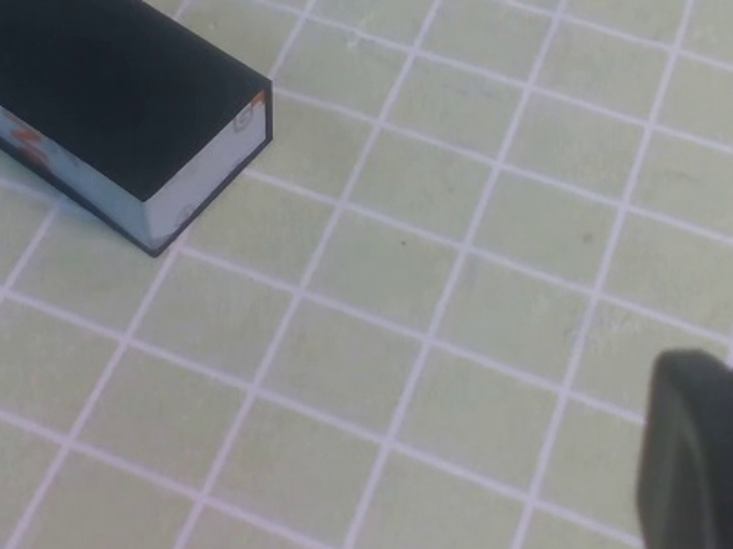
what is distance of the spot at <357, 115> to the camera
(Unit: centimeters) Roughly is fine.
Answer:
about 41 centimeters
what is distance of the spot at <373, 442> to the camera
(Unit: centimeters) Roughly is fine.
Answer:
about 35 centimeters
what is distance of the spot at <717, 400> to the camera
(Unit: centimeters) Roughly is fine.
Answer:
about 10 centimeters
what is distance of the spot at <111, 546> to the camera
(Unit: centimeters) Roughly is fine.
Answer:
about 33 centimeters
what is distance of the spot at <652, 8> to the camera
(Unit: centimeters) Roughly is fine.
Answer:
about 45 centimeters
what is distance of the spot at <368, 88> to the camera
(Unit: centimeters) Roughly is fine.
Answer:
about 42 centimeters
